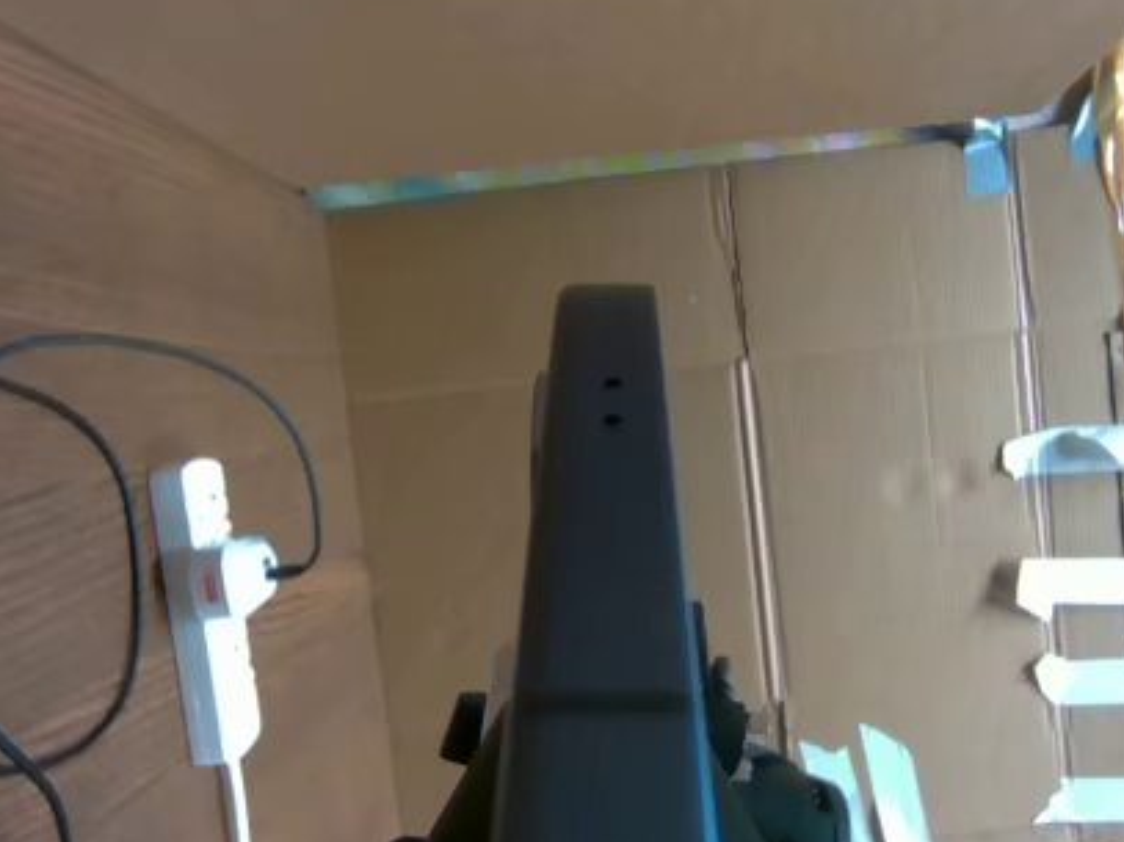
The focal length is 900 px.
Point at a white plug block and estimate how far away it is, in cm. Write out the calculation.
Location: (219, 586)
Edge pixels: (203, 458), (245, 748)
Size in the image = sqrt((245 - 203)^2 + (748 - 458)^2) = 293 px
Real size: about 20.3 cm
Depth = focal length * real size / size in the image = 900 * 20.3 / 293 = 62.4 cm
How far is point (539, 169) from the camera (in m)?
0.95
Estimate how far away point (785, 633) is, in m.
0.97
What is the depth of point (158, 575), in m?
0.59
